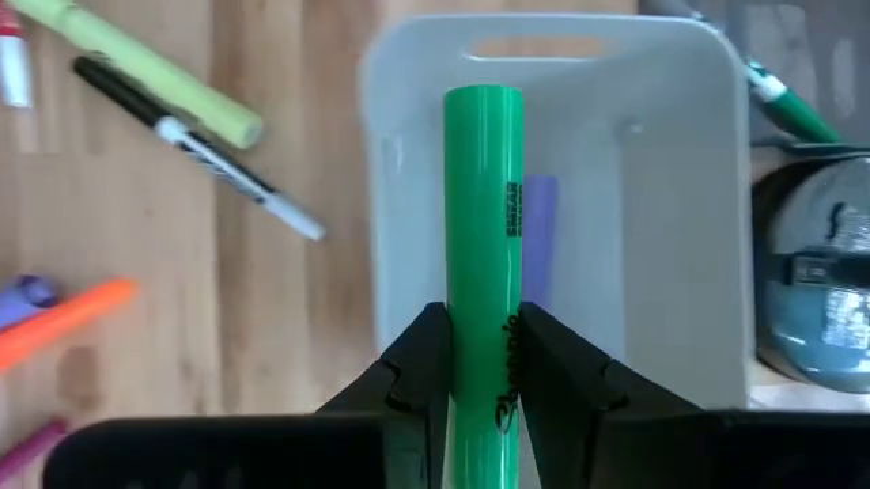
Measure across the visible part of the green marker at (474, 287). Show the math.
Actual size ≈ 1.6 cm
Edges: (447, 287), (519, 287)
Size in the image = 519 - 447 = 72 px
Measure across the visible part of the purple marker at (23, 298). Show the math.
Actual size ≈ 1.7 cm
Edges: (15, 280), (32, 316)
Size in the image = sqrt((32 - 15)^2 + (316 - 280)^2) = 40 px
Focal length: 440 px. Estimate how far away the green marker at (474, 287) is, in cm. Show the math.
Depth = focal length * actual size / size in the image = 440 * 1.6 / 72 = 9.8 cm
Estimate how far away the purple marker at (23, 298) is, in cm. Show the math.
Depth = focal length * actual size / size in the image = 440 * 1.7 / 40 = 18.7 cm
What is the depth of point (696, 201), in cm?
17.7
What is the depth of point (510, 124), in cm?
9.4
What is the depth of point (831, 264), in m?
0.22
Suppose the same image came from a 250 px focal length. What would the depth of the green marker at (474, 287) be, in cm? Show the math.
Depth = focal length * actual size / size in the image = 250 * 1.6 / 72 = 5.6 cm
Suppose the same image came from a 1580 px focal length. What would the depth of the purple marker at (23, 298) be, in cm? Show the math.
Depth = focal length * actual size / size in the image = 1580 * 1.7 / 40 = 67.2 cm
